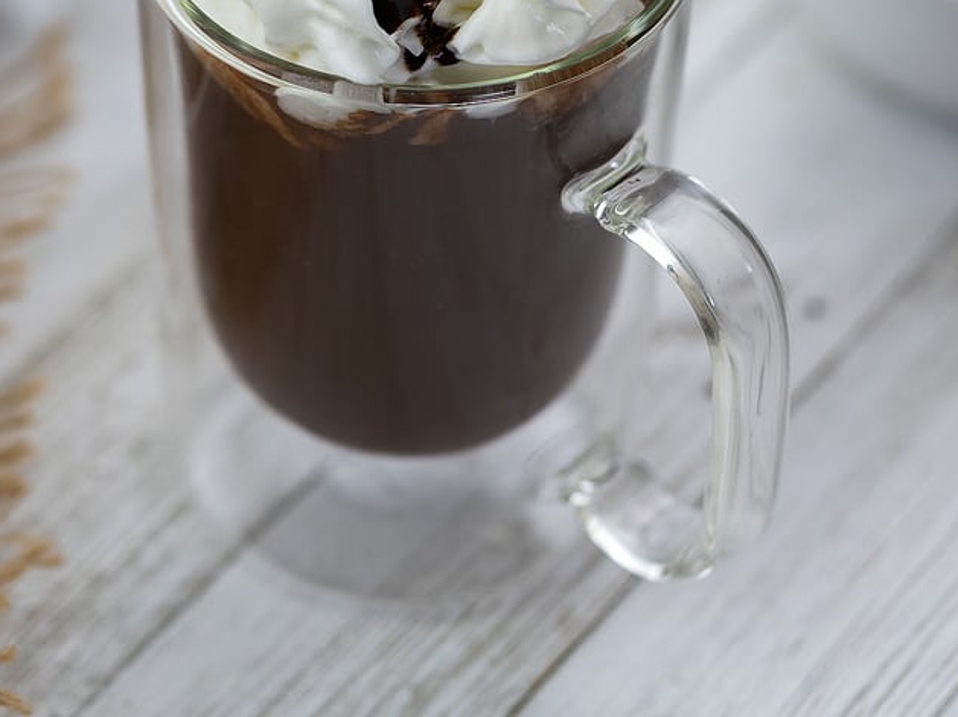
### Checking: how far is the spot at 925,25 from my camera right now?
A. 1.373 m
B. 0.400 m
C. 0.603 m
D. 0.910 m
C.

### The clear glass mug handle at 736,375 — depth?
A. 0.488 m
B. 0.325 m
A.

### i need the depth for the glass mug rim at 393,93
A. 0.468 m
B. 1.023 m
A.

### Determine the distance from the glass mug rim at 393,93 to the clear glass mug handle at 736,375.
A. 0.071 m
B. 0.037 m
C. 0.019 m
A.

### Compute the depth difference, the spot at 29,283 minus the spot at 556,267.
A. 0.156 m
B. 0.066 m
C. 0.101 m
C.

### depth of the spot at 812,420
A. 1.337 m
B. 0.373 m
C. 0.571 m
D. 0.874 m
C.

### Work out how far the spot at 925,25 is from the spot at 556,267.
A. 0.073 m
B. 0.133 m
B.

